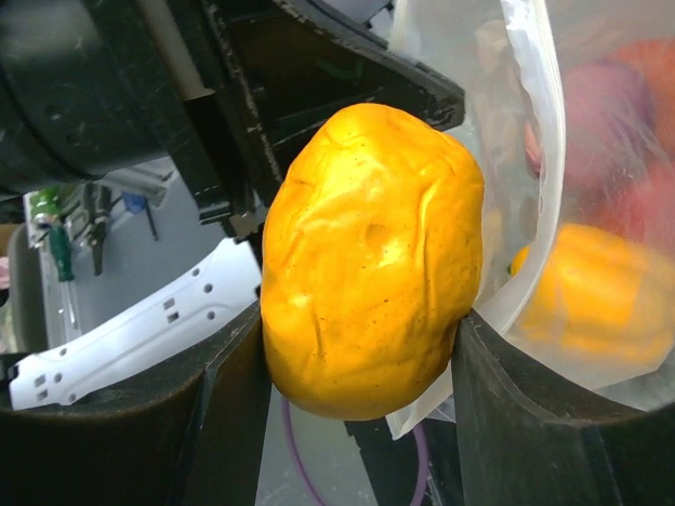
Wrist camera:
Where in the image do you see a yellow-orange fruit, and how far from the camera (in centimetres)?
(371, 258), 11.3cm
